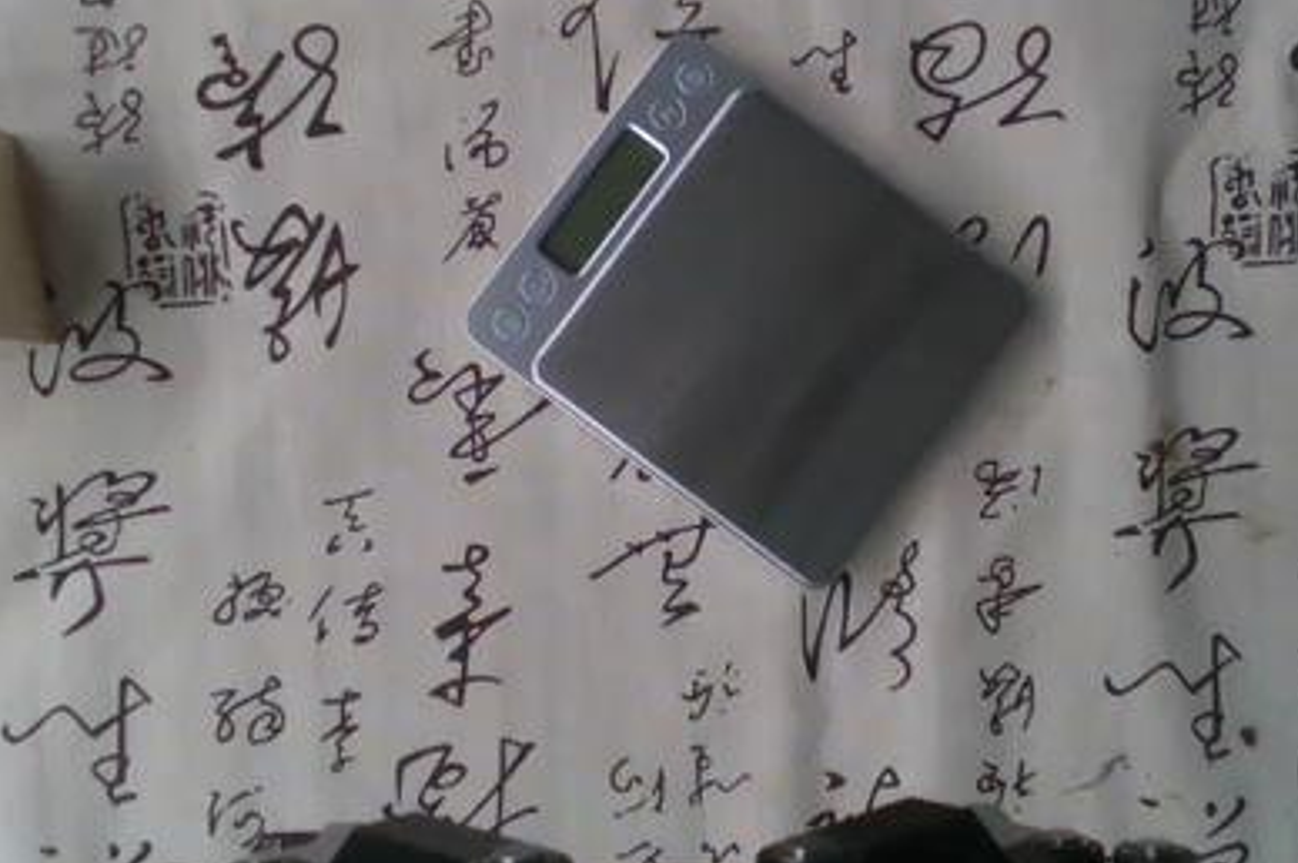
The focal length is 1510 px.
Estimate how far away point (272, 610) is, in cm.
41.9
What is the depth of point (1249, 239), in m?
0.422
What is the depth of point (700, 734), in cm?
42.1
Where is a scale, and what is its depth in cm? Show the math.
Pixel: (730, 299)
Endpoints: (570, 177), (929, 444)
Apparent size = √((929 − 570)² + (444 − 177)²) = 447 px
Actual size ≈ 12.3 cm
Depth = focal length × actual size / apparent size = 1510 × 12.3 / 447 = 41.6 cm
